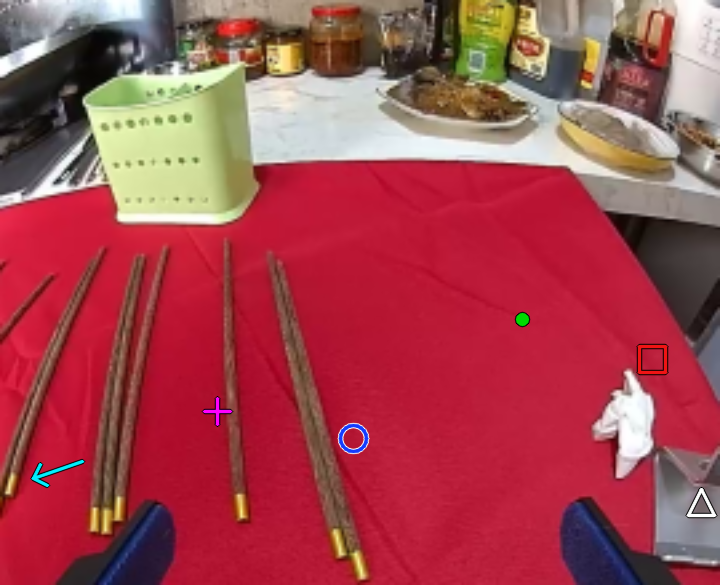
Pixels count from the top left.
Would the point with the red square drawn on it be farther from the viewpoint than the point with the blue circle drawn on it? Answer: Yes
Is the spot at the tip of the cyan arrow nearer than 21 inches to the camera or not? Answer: Yes
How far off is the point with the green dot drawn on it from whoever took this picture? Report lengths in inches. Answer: 13.5 inches
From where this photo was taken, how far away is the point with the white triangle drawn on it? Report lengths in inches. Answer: 8.8 inches
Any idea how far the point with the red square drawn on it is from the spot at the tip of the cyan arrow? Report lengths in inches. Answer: 17.5 inches
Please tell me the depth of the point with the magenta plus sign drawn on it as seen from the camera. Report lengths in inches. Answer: 11.1 inches
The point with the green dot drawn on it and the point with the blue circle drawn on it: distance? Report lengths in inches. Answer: 6.2 inches
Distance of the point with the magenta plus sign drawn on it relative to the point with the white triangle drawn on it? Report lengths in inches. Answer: 12.4 inches
